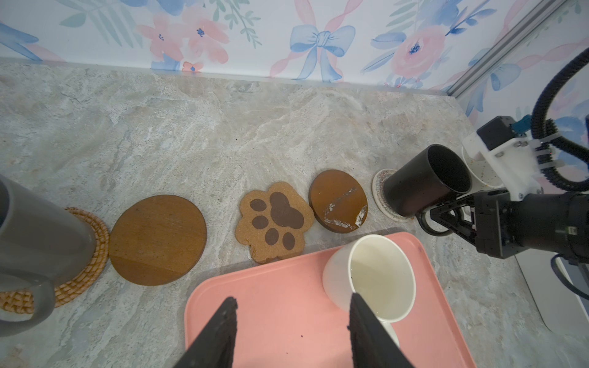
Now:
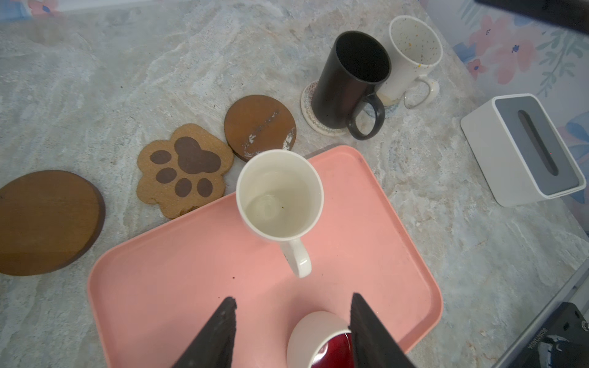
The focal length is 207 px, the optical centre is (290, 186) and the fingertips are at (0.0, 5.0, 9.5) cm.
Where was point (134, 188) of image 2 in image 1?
[232, 226]
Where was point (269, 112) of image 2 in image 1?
[347, 187]
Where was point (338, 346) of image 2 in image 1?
out of view
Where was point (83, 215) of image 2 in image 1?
[193, 241]
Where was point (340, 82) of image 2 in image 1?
[423, 182]
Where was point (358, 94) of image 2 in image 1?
[437, 196]
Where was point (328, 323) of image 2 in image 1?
out of view
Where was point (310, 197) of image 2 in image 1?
[396, 283]
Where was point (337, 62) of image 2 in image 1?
[427, 166]
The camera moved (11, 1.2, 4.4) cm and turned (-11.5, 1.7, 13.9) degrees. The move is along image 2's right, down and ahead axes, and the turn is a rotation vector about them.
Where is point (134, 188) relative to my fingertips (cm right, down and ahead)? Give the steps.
In image 1: (232, 226)
Lens distortion: small
With the camera's turn undone = (232, 226) rotated by (11.5, -1.7, -13.9) degrees = (233, 198)
Shift in x = 233 − 134 = 99 px
Pixels from centre = 233 − 290 = -57 px
Depth = (focal length × move right − pixels from centre × move ahead) ÷ shift = (207 × 11 − (-57) × 4.4) ÷ 99 = (2277 − (-250.8)) ÷ 99 = 2527.8 ÷ 99 = 25.5 cm
Right of the camera = (x − centre x) × depth ÷ focal length = (134 − 290) × 25.5 ÷ 207 = -19.2 cm
Down from the camera = (y − centre y) × depth ÷ focal length = (188 − 186) × 25.5 ÷ 207 = 0.2 cm
Offset = (right, down, depth) − fingertips = (-19.2, 0.2, 25.5) − (0.0, 5.0, 9.5) = (-19.2, -4.8, 16.0) cm
Is that point where the fingertips would close? no
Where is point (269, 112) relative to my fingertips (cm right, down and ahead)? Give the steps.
In image 1: (347, 187)
Lens distortion: small
With the camera's turn undone = (347, 187) rotated by (11.5, -1.7, -13.9) degrees = (335, 132)
Shift in x = 335 − 269 = 66 px
Pixels from centre = 335 − 290 = 45 px
Depth = (focal length × move right − pixels from centre × move ahead) ÷ shift = (207 × 11 − 45 × 4.4) ÷ 66 = (2277 − 198) ÷ 66 = 2079 ÷ 66 = 31.5 cm
Right of the camera ≈ -3.2 cm
Down from the camera ≈ -10.6 cm
Offset = (right, down, depth) − fingertips = (-3.2, -10.6, 31.5) − (0.0, 5.0, 9.5) = (-3.2, -15.6, 22.0) cm
Is that point where the fingertips would close? no
